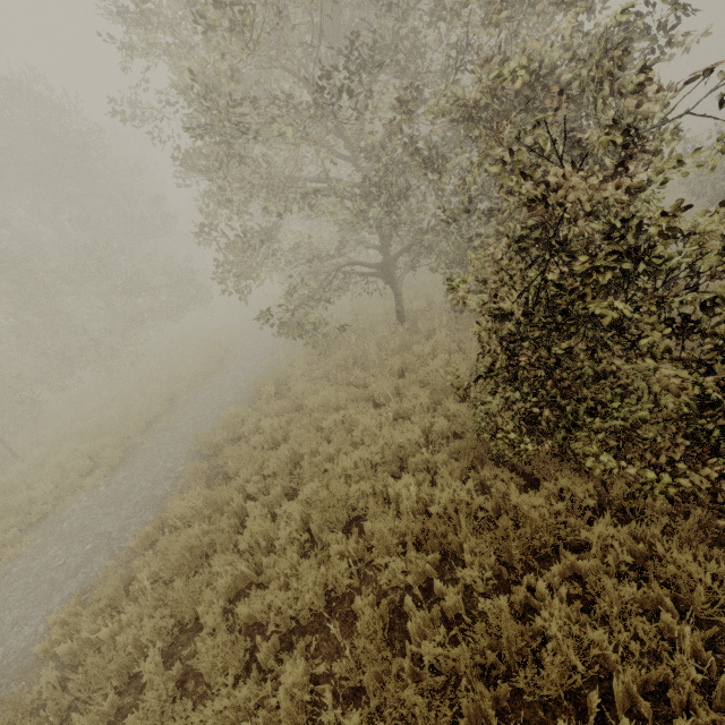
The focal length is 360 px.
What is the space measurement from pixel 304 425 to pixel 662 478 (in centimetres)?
658

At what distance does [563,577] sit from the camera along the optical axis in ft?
12.7

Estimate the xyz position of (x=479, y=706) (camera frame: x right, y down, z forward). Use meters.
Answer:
(0.97, 2.84, 2.99)

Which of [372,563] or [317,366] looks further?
[317,366]

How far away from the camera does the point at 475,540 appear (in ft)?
14.0

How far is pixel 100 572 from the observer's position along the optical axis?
240 inches

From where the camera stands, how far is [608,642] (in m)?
3.28

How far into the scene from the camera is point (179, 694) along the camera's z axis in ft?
12.2

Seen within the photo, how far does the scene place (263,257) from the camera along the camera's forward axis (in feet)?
34.0

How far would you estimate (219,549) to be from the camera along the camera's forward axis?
17.3ft

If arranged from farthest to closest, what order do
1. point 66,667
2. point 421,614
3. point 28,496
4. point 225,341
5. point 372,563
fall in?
point 225,341 → point 28,496 → point 66,667 → point 372,563 → point 421,614

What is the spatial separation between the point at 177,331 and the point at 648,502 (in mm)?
28192

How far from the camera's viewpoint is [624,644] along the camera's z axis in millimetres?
3188

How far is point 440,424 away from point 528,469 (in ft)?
5.54

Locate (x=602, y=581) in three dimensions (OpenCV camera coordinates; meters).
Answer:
(2.25, 2.06, 3.41)

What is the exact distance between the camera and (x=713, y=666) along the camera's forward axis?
2826 millimetres

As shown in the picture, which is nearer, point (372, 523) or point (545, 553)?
point (545, 553)

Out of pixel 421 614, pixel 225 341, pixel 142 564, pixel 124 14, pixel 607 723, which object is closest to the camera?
pixel 607 723

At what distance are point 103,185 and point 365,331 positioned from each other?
682 inches

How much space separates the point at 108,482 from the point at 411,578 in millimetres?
8499

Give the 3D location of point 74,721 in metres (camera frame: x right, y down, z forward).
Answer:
(-3.04, 3.78, 3.82)

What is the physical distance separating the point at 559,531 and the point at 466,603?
4.23 ft

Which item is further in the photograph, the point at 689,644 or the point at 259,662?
the point at 259,662
